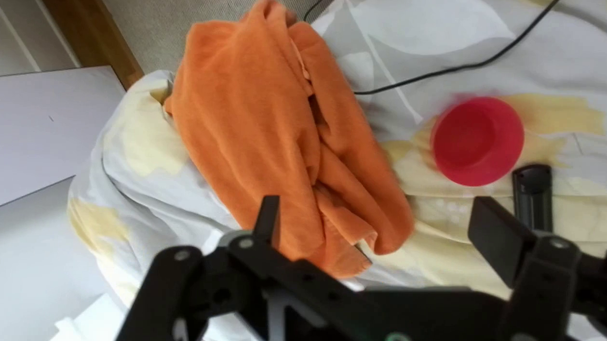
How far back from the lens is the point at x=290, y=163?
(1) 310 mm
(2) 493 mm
(2) 493 mm
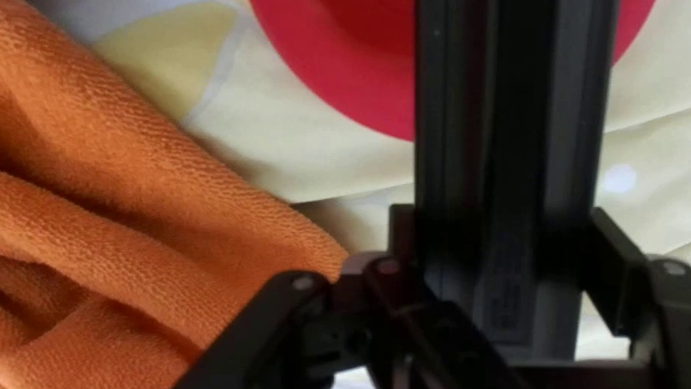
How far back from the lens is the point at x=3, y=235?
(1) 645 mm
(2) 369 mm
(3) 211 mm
(3) 211 mm
